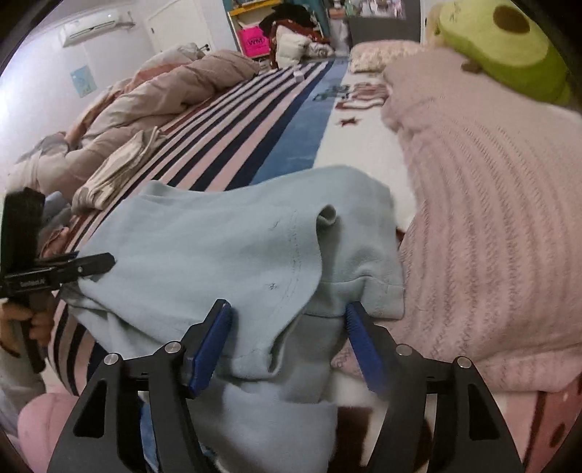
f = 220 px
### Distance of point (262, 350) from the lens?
About 90 millimetres from the camera.

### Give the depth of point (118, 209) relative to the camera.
Maybe 217 millimetres.

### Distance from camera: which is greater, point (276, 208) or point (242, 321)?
Point (276, 208) is the more distant one.

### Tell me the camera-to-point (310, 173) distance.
That's 176 millimetres.

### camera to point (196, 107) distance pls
It's about 698 millimetres away.

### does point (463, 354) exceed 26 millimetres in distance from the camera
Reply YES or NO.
YES

